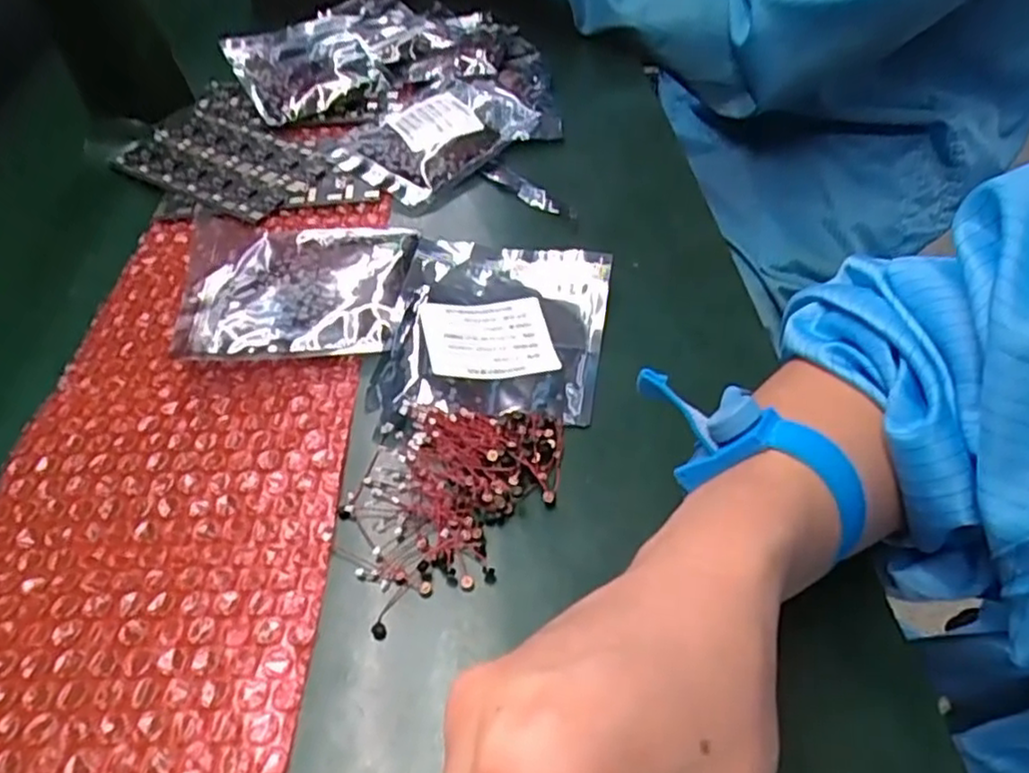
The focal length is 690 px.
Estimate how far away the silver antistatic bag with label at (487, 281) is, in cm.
32.5
